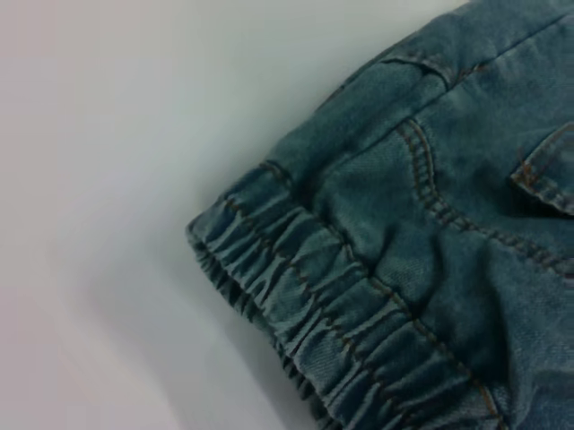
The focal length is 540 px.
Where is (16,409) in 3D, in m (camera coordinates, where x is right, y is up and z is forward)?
(-0.091, -0.066, 0.190)

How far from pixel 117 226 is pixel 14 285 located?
0.043m

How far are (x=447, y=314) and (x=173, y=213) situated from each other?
4.48 inches

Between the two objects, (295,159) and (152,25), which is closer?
(295,159)

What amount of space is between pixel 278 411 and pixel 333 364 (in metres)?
0.032

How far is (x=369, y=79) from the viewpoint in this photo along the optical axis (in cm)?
22.8

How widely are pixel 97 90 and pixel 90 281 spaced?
90 millimetres

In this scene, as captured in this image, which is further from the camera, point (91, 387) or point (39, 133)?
point (39, 133)

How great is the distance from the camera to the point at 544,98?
0.250 metres

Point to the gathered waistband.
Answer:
(332, 305)

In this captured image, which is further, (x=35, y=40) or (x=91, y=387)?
(x=35, y=40)

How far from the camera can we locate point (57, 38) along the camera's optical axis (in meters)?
0.256

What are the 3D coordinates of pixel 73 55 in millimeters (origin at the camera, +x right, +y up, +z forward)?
(-95, 75, 253)

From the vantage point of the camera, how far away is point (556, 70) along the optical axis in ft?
0.850

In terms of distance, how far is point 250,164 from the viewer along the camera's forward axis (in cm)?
24.0

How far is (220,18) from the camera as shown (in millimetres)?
273

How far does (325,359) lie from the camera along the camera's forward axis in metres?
0.184

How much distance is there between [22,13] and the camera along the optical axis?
0.850 feet
